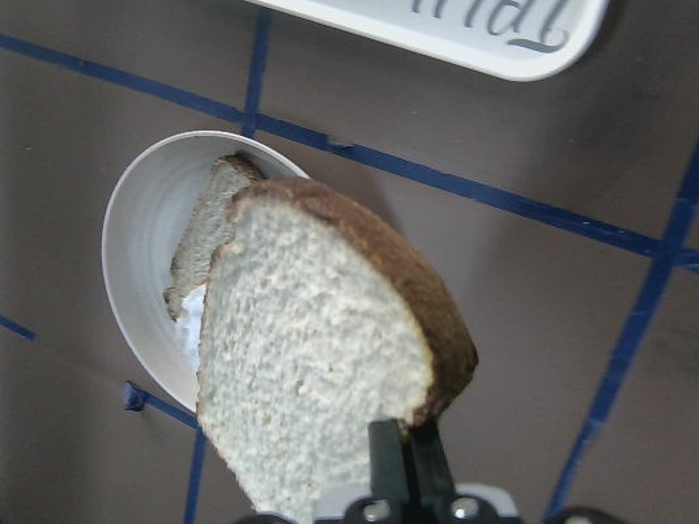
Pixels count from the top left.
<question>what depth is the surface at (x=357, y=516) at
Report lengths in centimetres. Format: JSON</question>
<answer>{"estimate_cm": 11.4}</answer>
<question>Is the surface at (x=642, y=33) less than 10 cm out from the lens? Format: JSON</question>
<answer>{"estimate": false}</answer>
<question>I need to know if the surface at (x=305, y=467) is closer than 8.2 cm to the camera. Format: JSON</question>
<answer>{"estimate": false}</answer>
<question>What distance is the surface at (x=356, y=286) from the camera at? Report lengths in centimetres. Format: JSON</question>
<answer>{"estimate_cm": 17.5}</answer>
